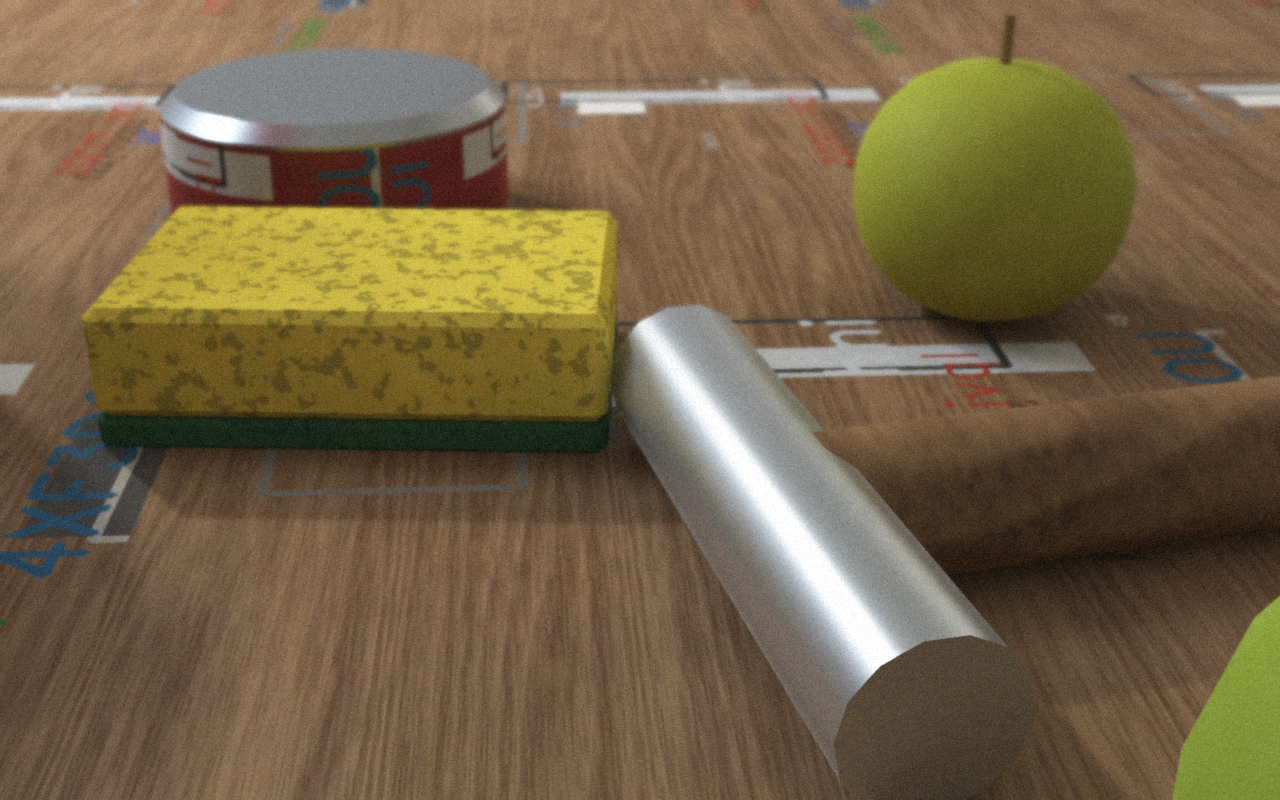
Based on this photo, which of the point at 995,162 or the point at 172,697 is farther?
the point at 995,162

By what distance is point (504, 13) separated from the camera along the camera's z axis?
64.3 cm

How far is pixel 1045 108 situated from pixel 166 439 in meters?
0.183

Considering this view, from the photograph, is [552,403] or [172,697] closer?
[172,697]

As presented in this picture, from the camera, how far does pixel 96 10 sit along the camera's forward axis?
0.644 m

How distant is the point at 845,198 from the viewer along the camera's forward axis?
0.428m

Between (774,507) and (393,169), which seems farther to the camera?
(393,169)

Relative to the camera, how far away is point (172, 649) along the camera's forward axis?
0.234 meters

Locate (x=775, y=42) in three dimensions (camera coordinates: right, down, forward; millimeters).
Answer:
(51, -134, 599)

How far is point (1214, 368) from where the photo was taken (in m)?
0.328

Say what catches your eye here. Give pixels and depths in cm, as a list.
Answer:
- can [337,133]: 36.2 cm

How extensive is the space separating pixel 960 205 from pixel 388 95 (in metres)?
0.146

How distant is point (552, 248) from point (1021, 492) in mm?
112

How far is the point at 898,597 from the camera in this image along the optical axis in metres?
0.198

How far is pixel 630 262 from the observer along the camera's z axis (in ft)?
1.255

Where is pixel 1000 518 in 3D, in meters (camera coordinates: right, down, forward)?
(0.054, 0.018, 0.240)

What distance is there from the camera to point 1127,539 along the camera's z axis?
9.83 inches

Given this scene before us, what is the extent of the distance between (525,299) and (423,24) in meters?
0.367
